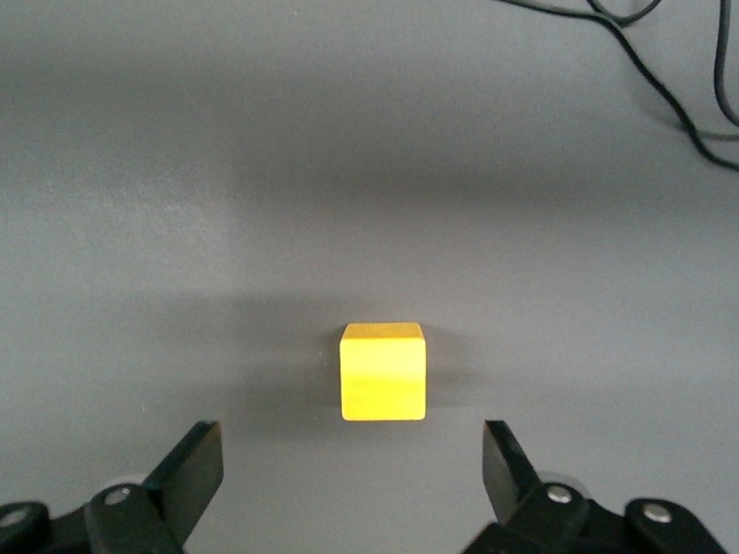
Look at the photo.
Input: check: width of the block < 10 centimeters?
[A] No
[B] Yes
Output: [B]
Input: What's the depth to the block?
[A] 25.7 centimeters
[B] 16.5 centimeters
[C] 40.0 centimeters
Output: [A]
